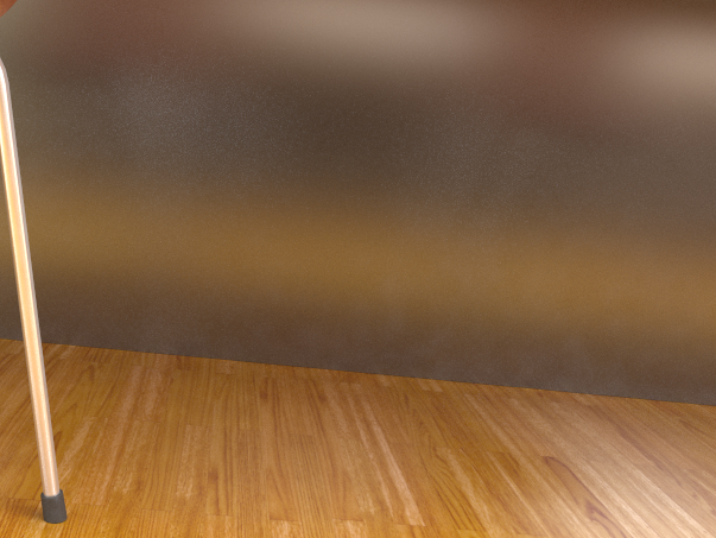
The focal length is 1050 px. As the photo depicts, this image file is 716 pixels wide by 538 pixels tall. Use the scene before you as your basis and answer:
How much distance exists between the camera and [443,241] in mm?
1366

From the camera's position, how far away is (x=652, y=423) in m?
1.31

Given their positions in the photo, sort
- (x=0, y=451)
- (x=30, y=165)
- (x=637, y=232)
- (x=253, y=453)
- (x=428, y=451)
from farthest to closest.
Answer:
(x=637, y=232) > (x=30, y=165) > (x=428, y=451) > (x=253, y=453) > (x=0, y=451)

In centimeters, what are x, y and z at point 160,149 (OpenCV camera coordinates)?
(-25, -15, 131)

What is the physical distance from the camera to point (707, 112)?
138 centimetres

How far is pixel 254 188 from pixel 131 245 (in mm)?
172

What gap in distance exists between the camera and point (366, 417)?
117 cm

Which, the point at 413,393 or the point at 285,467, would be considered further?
the point at 413,393

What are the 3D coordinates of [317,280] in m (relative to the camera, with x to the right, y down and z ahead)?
(-0.05, 0.02, 1.36)

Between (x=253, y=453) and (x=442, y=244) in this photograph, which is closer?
(x=253, y=453)

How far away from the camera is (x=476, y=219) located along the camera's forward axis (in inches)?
53.8

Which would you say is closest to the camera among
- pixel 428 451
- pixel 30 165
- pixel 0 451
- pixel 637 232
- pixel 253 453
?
pixel 0 451

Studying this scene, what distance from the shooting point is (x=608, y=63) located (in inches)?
53.4

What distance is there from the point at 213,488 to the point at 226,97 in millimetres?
579

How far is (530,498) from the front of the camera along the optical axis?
0.97 metres

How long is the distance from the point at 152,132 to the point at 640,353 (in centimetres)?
70

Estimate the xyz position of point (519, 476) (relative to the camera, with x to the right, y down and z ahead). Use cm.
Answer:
(16, 20, 103)

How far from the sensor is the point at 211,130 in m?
1.31

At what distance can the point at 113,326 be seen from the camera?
133 centimetres

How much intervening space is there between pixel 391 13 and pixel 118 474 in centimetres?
69

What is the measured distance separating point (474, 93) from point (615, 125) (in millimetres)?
188

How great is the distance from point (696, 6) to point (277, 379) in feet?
2.31

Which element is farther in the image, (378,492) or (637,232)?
(637,232)
